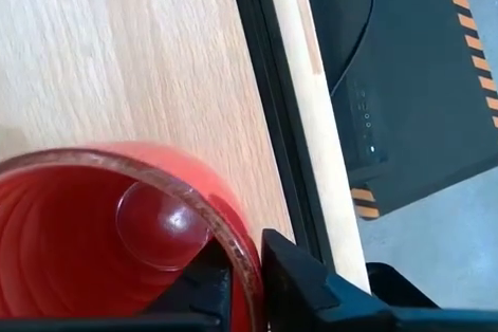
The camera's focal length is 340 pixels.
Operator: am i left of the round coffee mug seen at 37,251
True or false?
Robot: false
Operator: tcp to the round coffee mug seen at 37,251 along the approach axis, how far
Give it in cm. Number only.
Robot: 1.3
